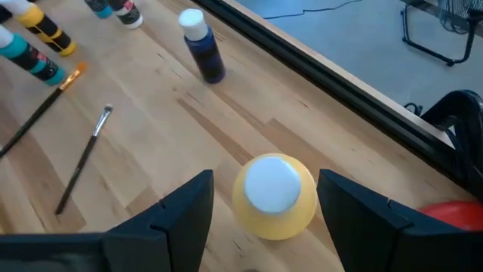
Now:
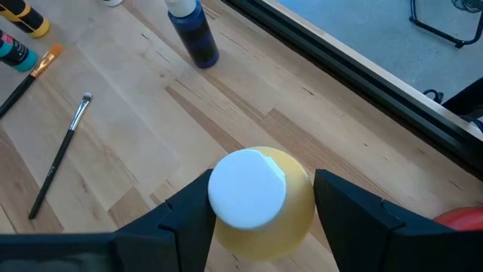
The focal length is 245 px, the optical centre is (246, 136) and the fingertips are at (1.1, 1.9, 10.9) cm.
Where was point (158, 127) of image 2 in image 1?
[170, 134]
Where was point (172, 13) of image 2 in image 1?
[188, 37]
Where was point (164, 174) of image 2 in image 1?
[176, 174]
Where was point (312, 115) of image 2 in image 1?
[307, 124]
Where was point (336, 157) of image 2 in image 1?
[326, 160]
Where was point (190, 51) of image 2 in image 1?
[201, 68]
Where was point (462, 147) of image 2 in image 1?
[435, 152]
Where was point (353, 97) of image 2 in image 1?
[343, 110]
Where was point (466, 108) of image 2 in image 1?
[439, 118]
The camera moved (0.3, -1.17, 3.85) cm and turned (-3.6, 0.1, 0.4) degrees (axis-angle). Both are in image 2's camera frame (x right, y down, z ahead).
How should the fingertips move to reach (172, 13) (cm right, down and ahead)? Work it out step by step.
Same point in image 1: (188, 37)
Lens distortion: small
With the camera's turn undone = (188, 37) rotated by (3.6, -0.1, -0.4) degrees = (185, 19)
Disparity in x = 185 - 172 = 13 px
Pixels from centre = 185 - 246 = -61 px
Depth = (focal length * move right - pixels from centre * move ahead) / disparity = (245 * 0.3 - (-61) * 3.85) / 13 = (73.5 - (-234.85)) / 13 = 308.35 / 13 = 23.7 cm
Right of the camera: about -7.2 cm
Down from the camera: about -12.1 cm
Offset = (right, down, depth) - fingertips = (-7.2, -12.1, 23.7) - (1.1, 1.9, 10.9) = (-8.3, -14.0, 12.8) cm
If I closed now, would that point be between the fingertips? no
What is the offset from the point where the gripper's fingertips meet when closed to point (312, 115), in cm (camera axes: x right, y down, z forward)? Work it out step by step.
Same point in image 1: (307, 124)
Lens distortion: small
With the camera's turn undone = (307, 124) rotated by (3.6, -0.1, -0.4) degrees = (307, 108)
Disparity in y = 108 - 115 = -7 px, too small to triangulate
Estimated depth: about 26.7 cm
Right of the camera = (x - centre x) * depth / focal length = (312 - 246) * 26.7 / 245 = 7.2 cm
Down from the camera = (y - centre y) * depth / focal length = (115 - 136) * 26.7 / 245 = -2.3 cm
Offset = (right, down, depth) - fingertips = (7.2, -2.3, 26.7) - (1.1, 1.9, 10.9) = (6.1, -4.2, 15.8) cm
If I closed now, would that point be between the fingertips? no
